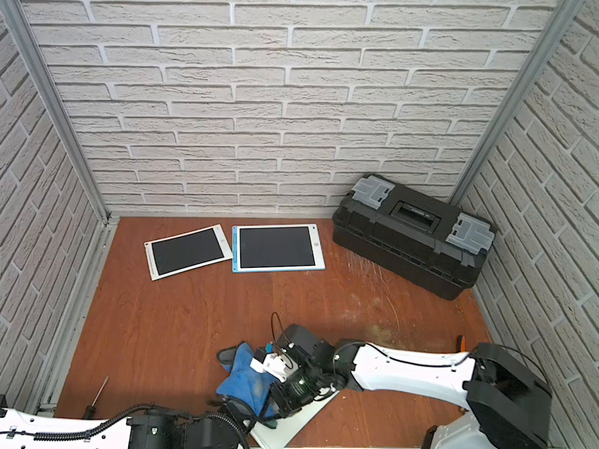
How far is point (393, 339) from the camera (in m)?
0.946
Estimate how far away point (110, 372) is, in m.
0.891
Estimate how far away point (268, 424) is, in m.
0.739
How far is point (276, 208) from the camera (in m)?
1.255
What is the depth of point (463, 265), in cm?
90.5
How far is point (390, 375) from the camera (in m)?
0.539
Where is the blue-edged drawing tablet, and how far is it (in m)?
(255, 248), 1.138 m
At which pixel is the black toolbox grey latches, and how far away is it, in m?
(443, 249), 0.927 m
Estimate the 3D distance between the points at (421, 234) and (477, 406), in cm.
59.4
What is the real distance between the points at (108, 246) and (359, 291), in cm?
79.5
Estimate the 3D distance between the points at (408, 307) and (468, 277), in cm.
16.9
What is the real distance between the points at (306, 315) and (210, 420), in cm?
50.1
